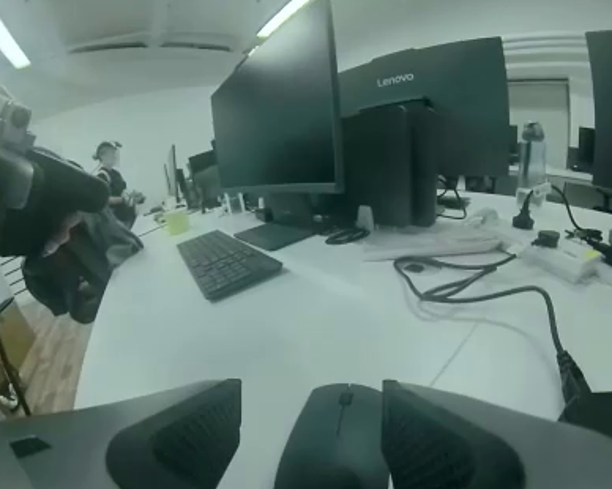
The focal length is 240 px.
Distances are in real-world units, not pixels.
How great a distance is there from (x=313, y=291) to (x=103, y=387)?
0.944ft

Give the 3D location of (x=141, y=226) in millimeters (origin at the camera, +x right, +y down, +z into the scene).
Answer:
(-1031, -128, 1326)

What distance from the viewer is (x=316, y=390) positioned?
0.161m

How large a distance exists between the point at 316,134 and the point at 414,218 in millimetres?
254

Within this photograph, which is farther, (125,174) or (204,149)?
(204,149)

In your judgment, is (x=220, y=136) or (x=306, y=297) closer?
(x=306, y=297)

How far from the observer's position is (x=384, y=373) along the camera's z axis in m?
0.179

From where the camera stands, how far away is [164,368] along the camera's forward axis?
0.703 ft

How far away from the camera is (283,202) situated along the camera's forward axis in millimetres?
645

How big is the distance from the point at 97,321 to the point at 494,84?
914 mm

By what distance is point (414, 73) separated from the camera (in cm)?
50.1

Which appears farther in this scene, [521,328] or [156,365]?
[156,365]

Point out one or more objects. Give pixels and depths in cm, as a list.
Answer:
- mouse [338, 467]: 9.5 cm

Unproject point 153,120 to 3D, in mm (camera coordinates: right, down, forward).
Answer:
(-2379, -1982, 3192)

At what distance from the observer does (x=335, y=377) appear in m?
0.183

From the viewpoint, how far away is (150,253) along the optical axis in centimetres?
67.3

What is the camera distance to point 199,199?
1.809 metres

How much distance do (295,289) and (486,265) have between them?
0.896 feet
